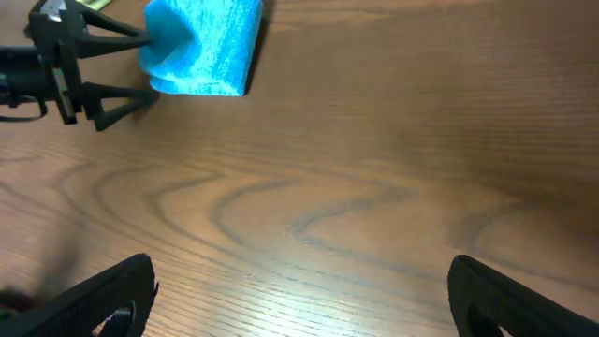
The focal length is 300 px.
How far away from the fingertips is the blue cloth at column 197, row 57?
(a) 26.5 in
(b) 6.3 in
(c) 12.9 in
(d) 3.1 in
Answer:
(c)
